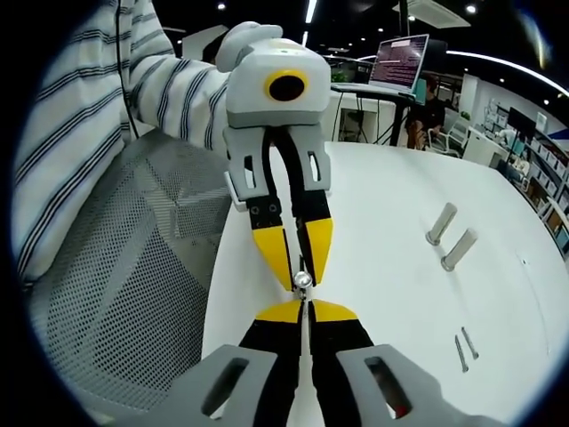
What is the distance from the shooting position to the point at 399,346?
0.131 metres

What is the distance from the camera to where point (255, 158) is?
13.0 centimetres

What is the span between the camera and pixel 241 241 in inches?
9.20

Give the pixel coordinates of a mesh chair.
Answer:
(134, 268)

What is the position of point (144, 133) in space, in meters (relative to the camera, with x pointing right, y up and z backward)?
(-0.234, 0.129, -0.197)

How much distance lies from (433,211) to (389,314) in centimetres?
22.5

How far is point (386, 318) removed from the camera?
156 millimetres

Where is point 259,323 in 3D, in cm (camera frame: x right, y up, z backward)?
(-1.7, -4.9, -7.7)

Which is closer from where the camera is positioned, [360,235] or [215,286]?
[215,286]

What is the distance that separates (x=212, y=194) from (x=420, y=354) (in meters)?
0.376

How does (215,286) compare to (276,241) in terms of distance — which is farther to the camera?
(215,286)

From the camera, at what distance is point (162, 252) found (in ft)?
0.628

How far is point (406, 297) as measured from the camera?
17.1cm

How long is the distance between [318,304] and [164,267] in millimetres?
195

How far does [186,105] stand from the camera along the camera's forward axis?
16.8 cm

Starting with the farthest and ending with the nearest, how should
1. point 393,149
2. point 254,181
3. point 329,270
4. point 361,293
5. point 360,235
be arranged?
point 393,149 > point 360,235 > point 329,270 > point 361,293 > point 254,181

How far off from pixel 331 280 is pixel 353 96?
6.036 feet

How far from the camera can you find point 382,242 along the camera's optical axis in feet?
0.756
